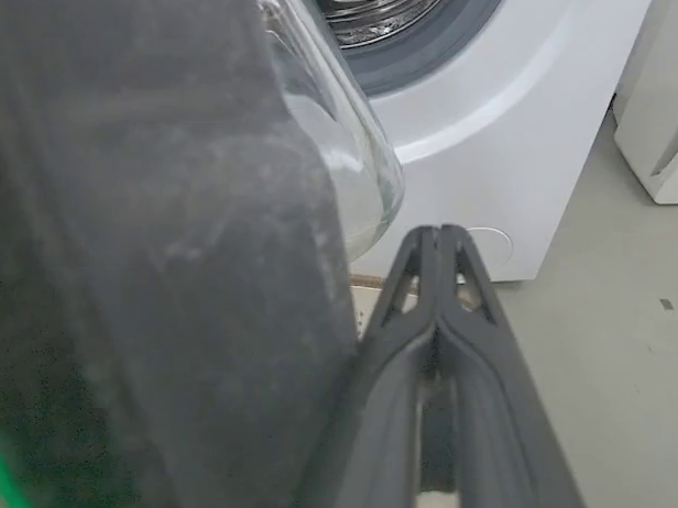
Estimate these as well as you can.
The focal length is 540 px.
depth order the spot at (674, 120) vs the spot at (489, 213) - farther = the spot at (674, 120)
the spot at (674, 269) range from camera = 793 mm
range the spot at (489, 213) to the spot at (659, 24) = 597 mm
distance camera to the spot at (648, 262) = 803 mm
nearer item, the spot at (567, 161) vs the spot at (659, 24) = the spot at (567, 161)
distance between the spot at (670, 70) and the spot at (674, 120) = 88 mm
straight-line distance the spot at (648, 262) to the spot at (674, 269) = 42 mm
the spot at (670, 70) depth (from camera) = 811 mm
